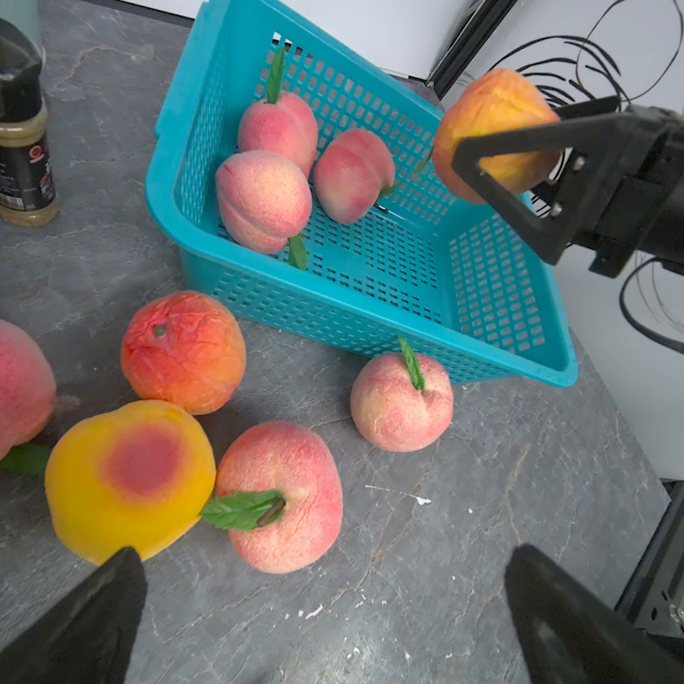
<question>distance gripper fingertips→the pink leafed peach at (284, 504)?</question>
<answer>4.7 inches</answer>
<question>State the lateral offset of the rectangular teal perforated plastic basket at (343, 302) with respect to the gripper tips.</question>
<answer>0.5 inches to the right</answer>
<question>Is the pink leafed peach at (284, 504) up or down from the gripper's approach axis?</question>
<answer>down</answer>
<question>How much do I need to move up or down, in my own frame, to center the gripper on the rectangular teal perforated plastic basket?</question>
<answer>0.3 inches up</answer>
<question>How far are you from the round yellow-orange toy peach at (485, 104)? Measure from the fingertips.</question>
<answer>9.0 inches</answer>
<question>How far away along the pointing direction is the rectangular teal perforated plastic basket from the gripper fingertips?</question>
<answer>5.9 inches</answer>
